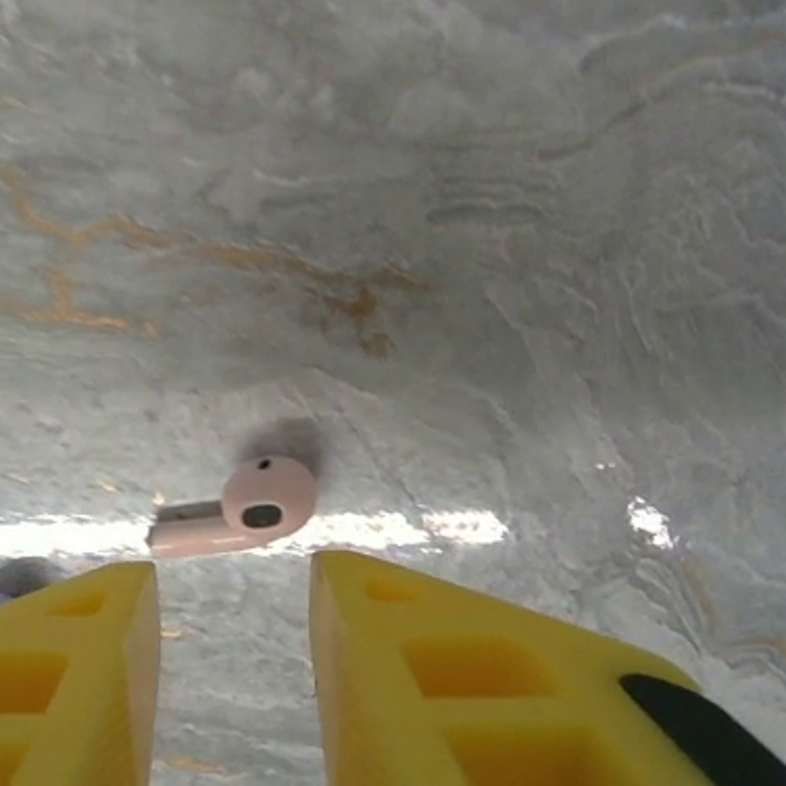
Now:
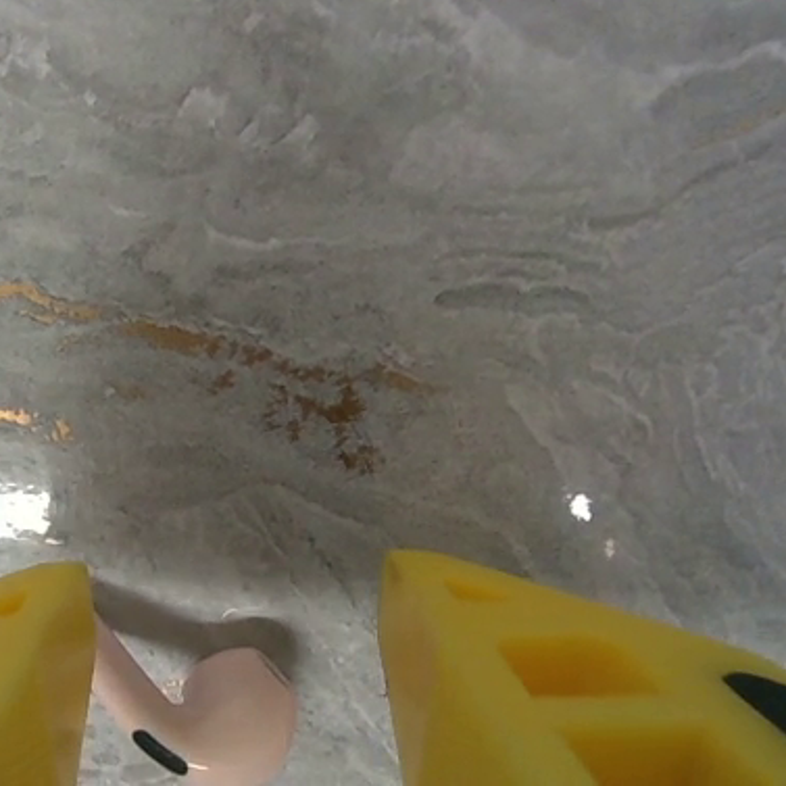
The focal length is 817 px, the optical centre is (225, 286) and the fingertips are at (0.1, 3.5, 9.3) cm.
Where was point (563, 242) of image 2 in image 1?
[520, 170]
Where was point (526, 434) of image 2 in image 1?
[501, 320]
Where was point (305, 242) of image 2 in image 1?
[327, 179]
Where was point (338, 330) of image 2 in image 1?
[354, 244]
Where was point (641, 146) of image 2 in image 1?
[574, 96]
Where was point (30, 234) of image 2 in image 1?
[125, 182]
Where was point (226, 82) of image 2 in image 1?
[265, 63]
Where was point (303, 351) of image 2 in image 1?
[329, 261]
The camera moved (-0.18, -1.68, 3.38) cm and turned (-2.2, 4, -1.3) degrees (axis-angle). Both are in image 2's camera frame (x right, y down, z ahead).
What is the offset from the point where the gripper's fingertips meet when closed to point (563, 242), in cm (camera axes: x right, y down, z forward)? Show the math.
In image 1: (520, 170)
Lens distortion: small
Without the rotation = (520, 170) rotated by (2.2, -4, 1.3) degrees = (461, 147)
Parallax in x = 461 - 563 = -102 px
Pixels from centre = 461 - 225 = 236 px
Depth = (focal length * move right - pixels from centre * move ahead) / parallax = (817 * (-0.18) - 236 * 3.38) / (-102) = (-147.06 - 797.68) / (-102) = -944.74 / (-102) = 9.3 cm
Right of the camera = (x - centre x) * depth / focal length = (563 - 225) * 9.3 / 817 = 3.8 cm
Down from the camera = (y - centre y) * depth / focal length = (242 - 286) * 9.3 / 817 = -0.5 cm
Offset = (right, down, depth) - fingertips = (3.8, -0.5, 9.3) - (0.1, 3.5, 9.3) = (3.7, -4.0, 0.0) cm
Between the fingers? no
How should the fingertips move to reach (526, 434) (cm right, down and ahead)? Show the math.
In image 1: (501, 320)
Lens distortion: small
Without the rotation = (501, 320) rotated by (2.2, -4, 1.3) degrees = (438, 294)
Parallax in y = 294 - 434 = -140 px
Pixels from centre = 294 - 286 = 8 px
Depth = (focal length * move down - pixels from centre * move ahead) / parallax = (817 * (-1.68) - 8 * 3.38) / (-140) = (-1372.56 - 27.04) / (-140) = -1399.6 / (-140) = 10.0 cm
Right of the camera = (x - centre x) * depth / focal length = (526 - 225) * 10.0 / 817 = 3.7 cm
Down from the camera = (y - centre y) * depth / focal length = (434 - 286) * 10.0 / 817 = 1.8 cm
Offset = (right, down, depth) - fingertips = (3.7, 1.8, 10.0) - (0.1, 3.5, 9.3) = (3.6, -1.7, 0.7) cm
Between the fingers? maybe
